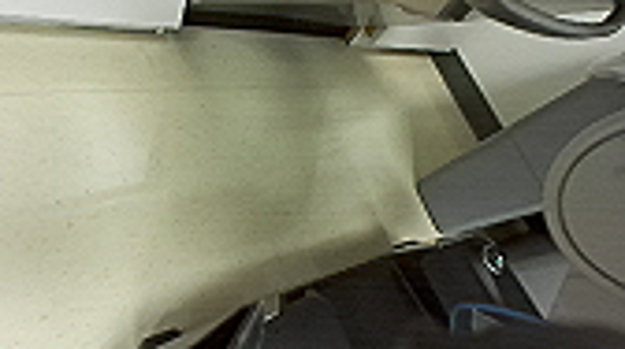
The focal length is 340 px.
the depth at the pale speckled floor at (187,176), in cm?
About 74.9 centimetres.
So how far away from us is the spot at (414,87) in this picture, in cm?
About 135.8 centimetres.
What is the distance between the camera and the spot at (295,161), in cm?
About 90.6 centimetres.
Which one is closer to the lens, the spot at (444,113) or the spot at (158,265), in this image?
The spot at (158,265).
Compare the spot at (102,139) with the spot at (53,239): which one is closer to the camera?
The spot at (53,239).
Determine whether the spot at (407,324) is positioned at a distance of less than 40 centimetres from the camera.
No.
Give the 3D distance separating the spot at (444,113) and the pale speckled floor at (187,176). I need it in cm.
About 107.2 centimetres.
